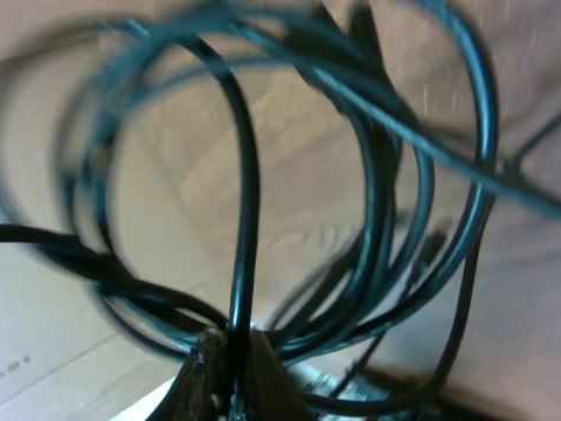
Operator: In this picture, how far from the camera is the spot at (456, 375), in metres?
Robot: 0.375m
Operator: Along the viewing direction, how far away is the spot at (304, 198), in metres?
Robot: 0.438m
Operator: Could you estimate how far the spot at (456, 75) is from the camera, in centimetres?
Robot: 23.3cm
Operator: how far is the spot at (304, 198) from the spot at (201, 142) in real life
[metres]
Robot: 0.248m
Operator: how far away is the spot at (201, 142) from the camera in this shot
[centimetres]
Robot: 60.6cm
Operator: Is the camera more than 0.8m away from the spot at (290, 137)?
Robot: nope
